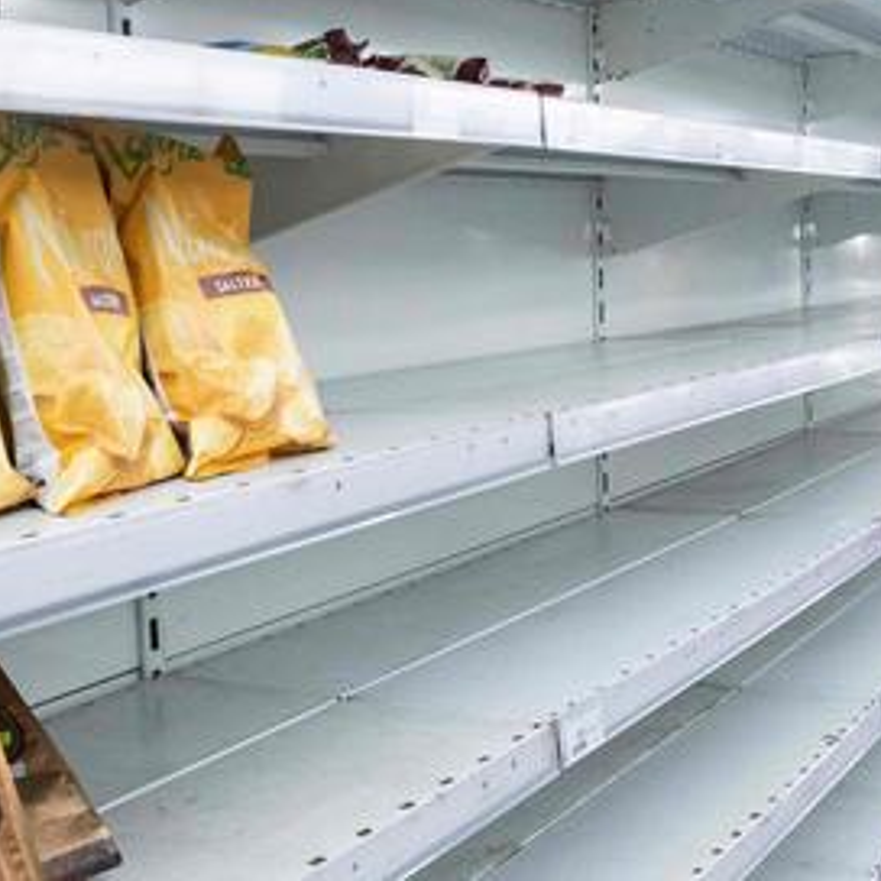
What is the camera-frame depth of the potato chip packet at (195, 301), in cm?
129.9
